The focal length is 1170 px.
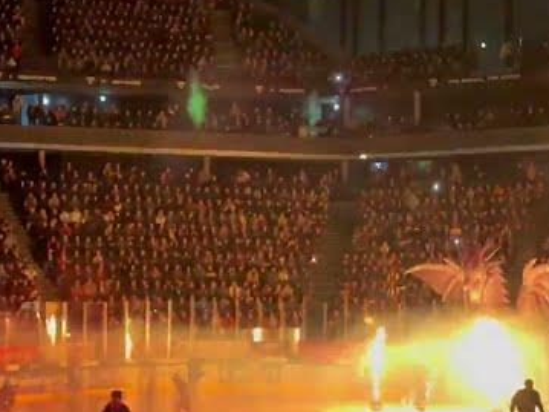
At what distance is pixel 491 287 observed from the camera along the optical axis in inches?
1110

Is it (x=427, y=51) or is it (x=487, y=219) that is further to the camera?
(x=427, y=51)

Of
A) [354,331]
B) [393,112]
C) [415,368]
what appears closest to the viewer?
[415,368]

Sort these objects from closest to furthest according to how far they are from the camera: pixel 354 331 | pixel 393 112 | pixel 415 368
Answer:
pixel 415 368 < pixel 354 331 < pixel 393 112

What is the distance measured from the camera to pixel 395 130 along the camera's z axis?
1668 inches

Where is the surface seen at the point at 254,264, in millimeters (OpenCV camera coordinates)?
(-611, 1792, 35993)

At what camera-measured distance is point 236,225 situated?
122ft

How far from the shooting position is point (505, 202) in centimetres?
3573

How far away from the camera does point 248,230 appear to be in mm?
37252

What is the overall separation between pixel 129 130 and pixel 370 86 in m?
9.52

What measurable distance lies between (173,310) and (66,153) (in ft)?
44.2

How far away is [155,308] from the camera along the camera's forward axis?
31040 mm

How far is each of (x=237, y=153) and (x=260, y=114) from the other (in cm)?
228

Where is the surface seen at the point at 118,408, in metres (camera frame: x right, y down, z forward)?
(-2.13, 2.77, 16.04)

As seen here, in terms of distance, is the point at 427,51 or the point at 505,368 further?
the point at 427,51

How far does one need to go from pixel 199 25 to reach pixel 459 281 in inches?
804

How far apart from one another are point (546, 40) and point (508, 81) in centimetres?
350

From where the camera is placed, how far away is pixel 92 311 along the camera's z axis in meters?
29.0

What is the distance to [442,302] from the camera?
3071 centimetres

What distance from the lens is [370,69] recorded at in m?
45.3

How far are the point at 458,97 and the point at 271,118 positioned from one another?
7132mm

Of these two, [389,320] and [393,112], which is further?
[393,112]

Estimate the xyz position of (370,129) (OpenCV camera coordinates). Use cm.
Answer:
(354, -281, 4283)
